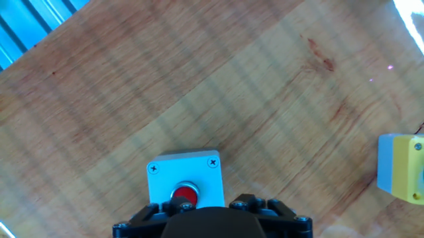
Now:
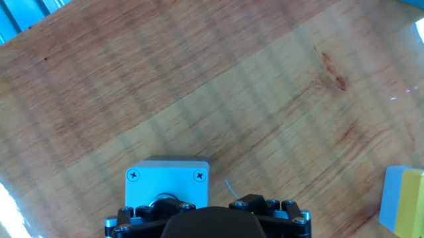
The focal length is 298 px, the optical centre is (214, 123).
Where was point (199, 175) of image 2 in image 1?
[212, 162]
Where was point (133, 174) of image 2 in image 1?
[153, 168]
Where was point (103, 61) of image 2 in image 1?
[107, 70]
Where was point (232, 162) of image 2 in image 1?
[238, 149]
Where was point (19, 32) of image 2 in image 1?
[25, 51]
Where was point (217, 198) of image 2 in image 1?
[228, 182]
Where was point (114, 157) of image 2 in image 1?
[128, 157]
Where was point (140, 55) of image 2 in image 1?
[142, 60]
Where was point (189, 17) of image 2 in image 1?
[182, 20]
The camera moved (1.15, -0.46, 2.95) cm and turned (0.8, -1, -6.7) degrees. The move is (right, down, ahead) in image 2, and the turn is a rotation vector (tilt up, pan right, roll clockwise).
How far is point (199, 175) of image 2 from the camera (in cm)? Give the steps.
In image 1: (212, 162)
Lens distortion: small
Without the rotation = (212, 162) rotated by (-0.8, 1, 6.7) degrees = (212, 166)
Disparity in x = 212 − 199 = 13 px
Pixels from centre = 212 − 214 = -2 px
Depth = (focal length × move right − pixels from centre × move ahead) ÷ disparity = (298 × 1.15 − (-2) × 2.95) ÷ 13 = (342.7 − (-5.9)) ÷ 13 = 348.6 ÷ 13 = 26.8 cm
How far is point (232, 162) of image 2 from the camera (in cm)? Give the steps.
In image 1: (238, 149)
Lens distortion: small
Without the rotation = (238, 149) rotated by (-0.8, 1, 6.7) degrees = (240, 156)
Disparity in x = 240 − 232 = 8 px, too small to triangulate
Estimated depth ≈ 35.5 cm
